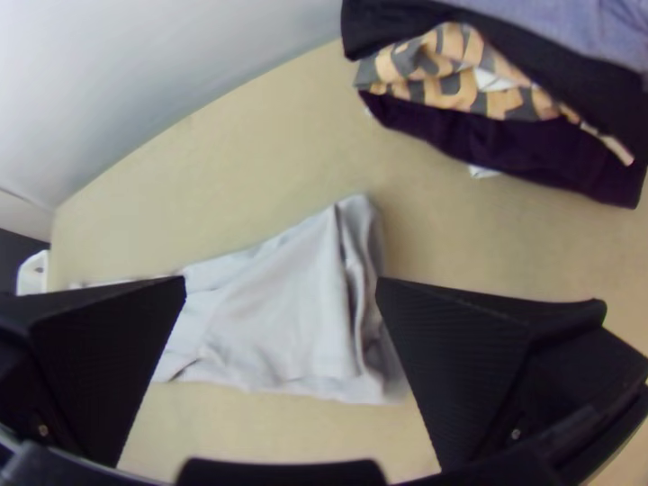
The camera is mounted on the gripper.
Prompt: What's the distance from my viewpoint to the spot at (45, 151)?
Response: 22.8 inches

Prompt: Guess how far the spot at (157, 41) is from the lens.
Response: 16.0 inches

Prompt: What's the depth to the spot at (211, 47)?
Response: 17.8 inches

Prompt: Guess how far the spot at (320, 78) is from the lens.
Response: 14.5 inches

